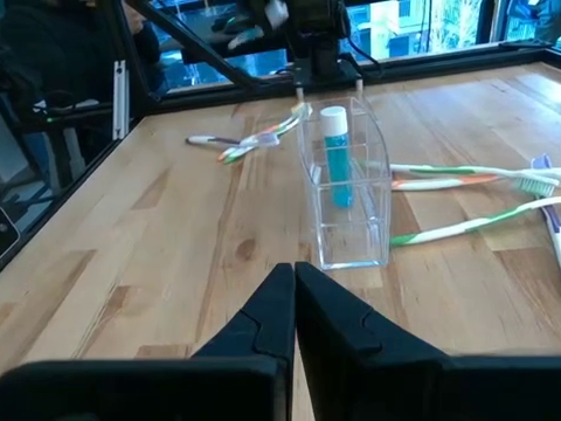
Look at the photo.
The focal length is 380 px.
Question: Let me know the depth of the surface at (475, 55).
Answer: 71.3 cm

Question: Work out which of the surface at (209, 133) and the surface at (5, 60) is closer to the camera.
Answer: The surface at (209, 133)

Question: How far does the surface at (548, 114) sit from the surface at (207, 45)?
Answer: 57.9 cm

Question: The surface at (449, 142) and the surface at (207, 45): which is further from the camera?
Answer: The surface at (207, 45)

Question: In this picture, how far from the camera is the surface at (498, 306)?
Answer: 24.9 cm

Question: How far is the surface at (548, 114) from me, looking through this camera?
Answer: 49.8 cm

